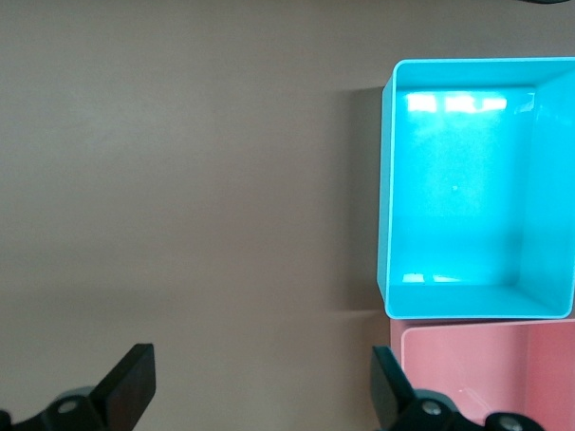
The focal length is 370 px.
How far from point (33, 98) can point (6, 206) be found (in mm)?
169

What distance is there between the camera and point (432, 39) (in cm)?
50.6

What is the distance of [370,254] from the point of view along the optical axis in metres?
0.556

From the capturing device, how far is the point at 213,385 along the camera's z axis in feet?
1.953

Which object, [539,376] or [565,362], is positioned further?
[539,376]

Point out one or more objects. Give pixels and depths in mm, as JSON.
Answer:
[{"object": "blue bin", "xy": [459, 300], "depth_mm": 514}]

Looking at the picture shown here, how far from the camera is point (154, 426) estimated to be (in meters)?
0.609

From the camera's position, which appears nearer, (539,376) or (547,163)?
(547,163)

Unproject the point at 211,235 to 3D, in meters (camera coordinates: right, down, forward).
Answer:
(-0.115, 0.031, 0.556)

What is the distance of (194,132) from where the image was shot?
533 millimetres

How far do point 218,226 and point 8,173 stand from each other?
325 millimetres

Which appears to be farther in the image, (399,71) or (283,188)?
(283,188)

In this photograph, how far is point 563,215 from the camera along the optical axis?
46.9 centimetres

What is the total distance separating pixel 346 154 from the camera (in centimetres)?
53.4

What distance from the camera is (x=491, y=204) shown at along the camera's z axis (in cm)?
54.6

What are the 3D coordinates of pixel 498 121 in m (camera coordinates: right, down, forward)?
(0.306, -0.136, 0.528)

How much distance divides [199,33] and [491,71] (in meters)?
0.390

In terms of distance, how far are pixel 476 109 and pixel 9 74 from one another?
0.674 metres
